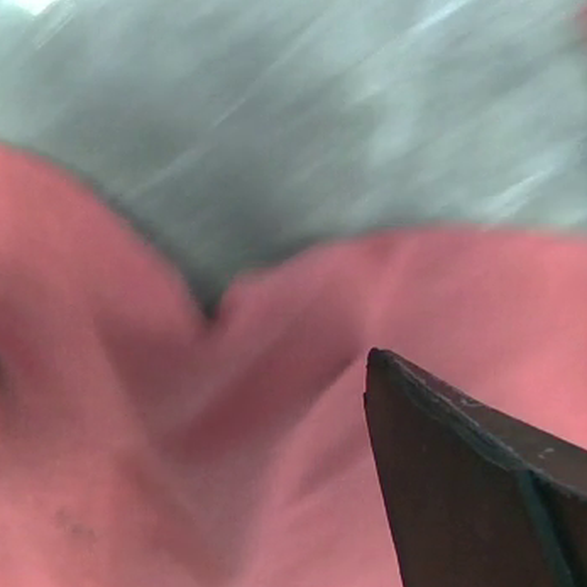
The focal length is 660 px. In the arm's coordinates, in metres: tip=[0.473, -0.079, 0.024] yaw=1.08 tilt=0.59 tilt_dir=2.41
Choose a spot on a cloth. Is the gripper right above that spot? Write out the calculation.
Cloth: pixel (170, 521)
Where the gripper would land: (170, 350)
Offset right in the picture: about -0.001 m
Offset up in the picture: about -0.046 m
Picture right, in the arm's axes = (cos(yaw), sin(yaw)) = (cos(1.08), sin(1.08)) = (0.471, 0.882)
Picture up, in the arm's axes = (-sin(yaw), cos(yaw)) = (-0.882, 0.471)
Move = offset right * picture right + offset up * picture up = -0.001 * (0.471, 0.882) + (-0.046) * (-0.882, 0.471) = (0.040, -0.023) m
New position = tip + move = (0.473, -0.079) + (0.040, -0.023) = (0.513, -0.102) m
Distance to move = sqrt(0.040^2 + (-0.023)^2) = 0.046 m
Lined up (within 0.02 m)? 0.046 >= 0.02, so no
